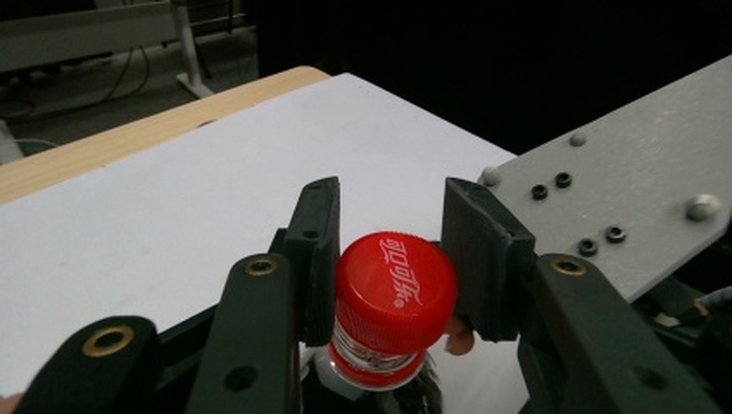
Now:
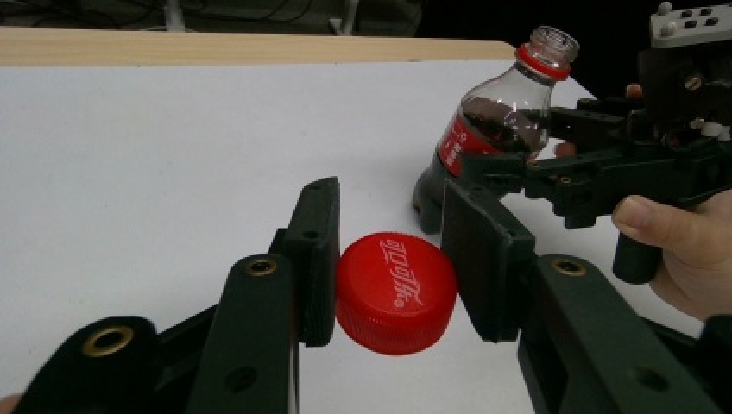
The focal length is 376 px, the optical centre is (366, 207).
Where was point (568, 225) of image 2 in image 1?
hidden
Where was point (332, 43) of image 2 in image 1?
[107, 140]
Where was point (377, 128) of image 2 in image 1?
[152, 222]
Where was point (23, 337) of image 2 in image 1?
out of view
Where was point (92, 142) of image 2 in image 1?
out of view
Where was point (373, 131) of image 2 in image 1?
[147, 228]
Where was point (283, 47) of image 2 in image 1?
[47, 166]
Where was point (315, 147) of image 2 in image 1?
[76, 275]
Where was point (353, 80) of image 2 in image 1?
[123, 178]
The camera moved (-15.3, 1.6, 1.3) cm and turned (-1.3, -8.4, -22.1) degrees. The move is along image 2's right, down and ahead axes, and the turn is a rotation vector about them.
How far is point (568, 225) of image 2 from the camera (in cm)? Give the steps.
In image 1: hidden, so can't triangulate
Depth by eye ~ 21.6 cm
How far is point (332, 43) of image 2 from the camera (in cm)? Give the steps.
In image 1: (107, 140)
Lens distortion: small
Without the rotation = (107, 140) rotated by (1.3, 8.4, 22.1) degrees = (220, 61)
Shift in x = 220 - 332 = -112 px
Pixels from centre = 220 - 366 = -146 px
Depth = (focal length * move right - pixels from centre * move ahead) / shift = (376 * (-15.3) - (-146) * 1.3) / (-112) = (-5752.8 - (-189.8)) / (-112) = -5563 / (-112) = 49.7 cm
